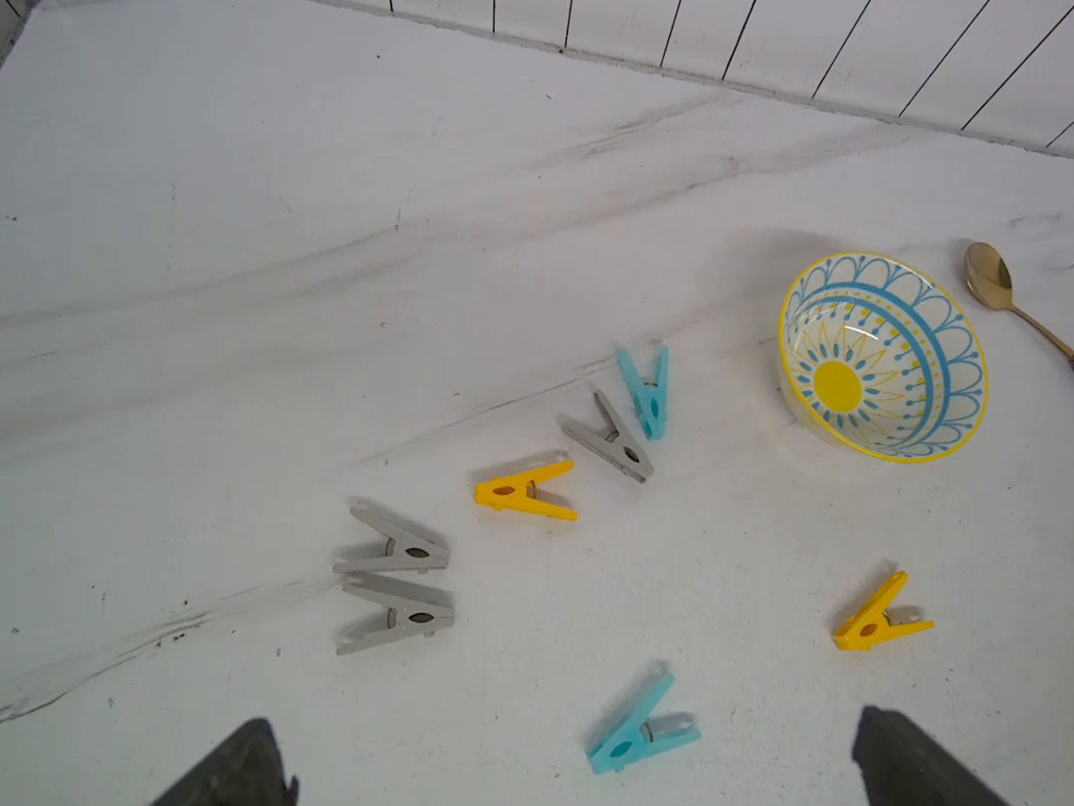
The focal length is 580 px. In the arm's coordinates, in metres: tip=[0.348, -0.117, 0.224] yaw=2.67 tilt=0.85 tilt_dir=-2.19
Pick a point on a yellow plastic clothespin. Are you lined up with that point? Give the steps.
Yellow plastic clothespin: at (867, 630)
Going straight down, the gripper lands at: (483, 679)
Gap right in the image: about 0.207 m
Gap up in the image: about 0.023 m
Image right, in the arm's axes = (cos(yaw), sin(yaw)) = (cos(2.67), sin(2.67)) = (-0.891, 0.454)
Image up, in the arm's axes = (-sin(yaw), cos(yaw)) = (-0.454, -0.891)
Move = gap right * image right + gap up * image up = 0.207 * (-0.891, 0.454) + 0.023 * (-0.454, -0.891) = (-0.195, 0.073) m
Target = tip + move = (0.348, -0.117) + (-0.195, 0.073) = (0.153, -0.044) m
Distance to move = sqrt((-0.195)^2 + 0.073^2) = 0.208 m
Lined up (within 0.02 m)? 0.208 >= 0.02, so no
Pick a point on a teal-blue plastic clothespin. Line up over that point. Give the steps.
Teal-blue plastic clothespin: at (629, 742)
Going straight down, the gripper lands at: (483, 679)
Gap right in the image: about 0.071 m
Gap up in the image: about -0.027 m
Image right, in the arm's axes = (cos(yaw), sin(yaw)) = (cos(2.67), sin(2.67)) = (-0.891, 0.454)
Image up, in the arm's axes = (-sin(yaw), cos(yaw)) = (-0.454, -0.891)
Move = gap right * image right + gap up * image up = 0.071 * (-0.891, 0.454) + (-0.027) * (-0.454, -0.891) = (-0.051, 0.056) m
Target = tip + move = (0.348, -0.117) + (-0.051, 0.056) = (0.297, -0.061) m
Distance to move = sqrt((-0.051)^2 + 0.056^2) = 0.076 m
Lined up to begin with (within 0.02 m)? 0.076 >= 0.02, so no
